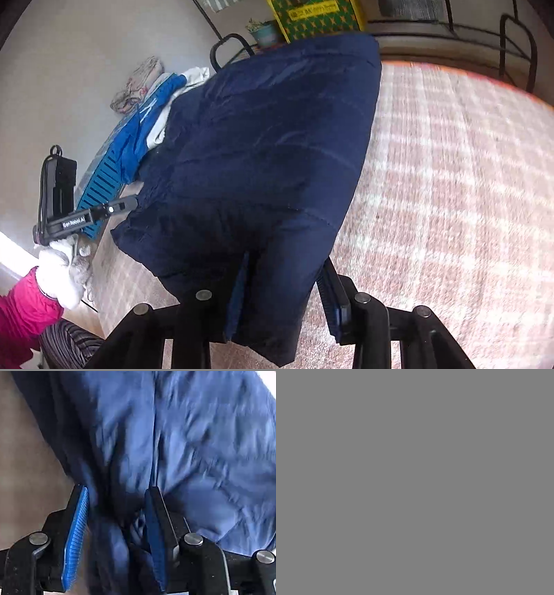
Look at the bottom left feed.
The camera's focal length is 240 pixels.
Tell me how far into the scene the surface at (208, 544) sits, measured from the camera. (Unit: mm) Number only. 80
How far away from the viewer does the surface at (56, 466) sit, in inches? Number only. 7.6
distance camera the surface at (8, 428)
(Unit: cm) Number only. 18.3
